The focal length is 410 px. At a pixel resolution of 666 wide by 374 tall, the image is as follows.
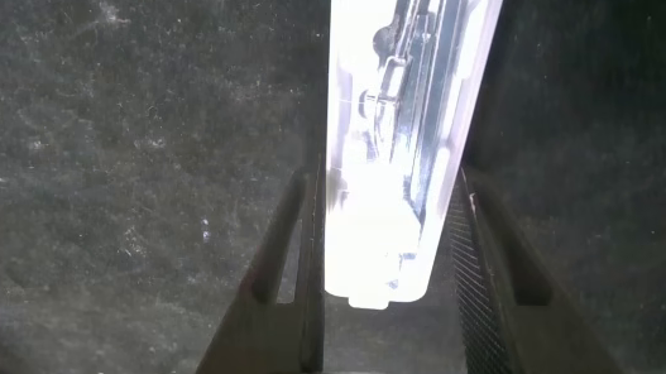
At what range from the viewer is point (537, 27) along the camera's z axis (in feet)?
0.31

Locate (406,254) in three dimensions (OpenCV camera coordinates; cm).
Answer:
(2.4, 2.2, 13.1)

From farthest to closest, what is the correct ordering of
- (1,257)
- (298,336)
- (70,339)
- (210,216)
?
(70,339), (1,257), (210,216), (298,336)

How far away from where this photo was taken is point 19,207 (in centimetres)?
14.7

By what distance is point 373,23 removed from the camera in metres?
0.10

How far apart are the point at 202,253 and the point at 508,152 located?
110 millimetres

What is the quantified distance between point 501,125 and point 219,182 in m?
0.09

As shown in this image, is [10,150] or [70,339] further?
[70,339]

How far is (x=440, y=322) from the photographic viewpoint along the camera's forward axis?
16.4 cm

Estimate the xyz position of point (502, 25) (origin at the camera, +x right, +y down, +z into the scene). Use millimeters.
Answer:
(40, -38, 95)

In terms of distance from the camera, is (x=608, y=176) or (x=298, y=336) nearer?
(x=298, y=336)

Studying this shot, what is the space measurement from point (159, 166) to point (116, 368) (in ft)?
0.45

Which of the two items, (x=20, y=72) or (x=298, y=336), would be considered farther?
(x=20, y=72)

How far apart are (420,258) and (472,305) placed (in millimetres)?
40

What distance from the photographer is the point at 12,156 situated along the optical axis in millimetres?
133

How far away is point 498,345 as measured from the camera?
2.89 inches

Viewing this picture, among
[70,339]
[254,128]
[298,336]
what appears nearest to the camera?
[298,336]

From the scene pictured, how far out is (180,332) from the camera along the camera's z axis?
7.27 inches

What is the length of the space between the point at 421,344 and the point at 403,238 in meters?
0.07

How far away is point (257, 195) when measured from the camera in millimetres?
133

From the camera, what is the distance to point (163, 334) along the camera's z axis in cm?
18.6

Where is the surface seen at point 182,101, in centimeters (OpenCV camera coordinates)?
(-4.1, -2.3, 11.5)
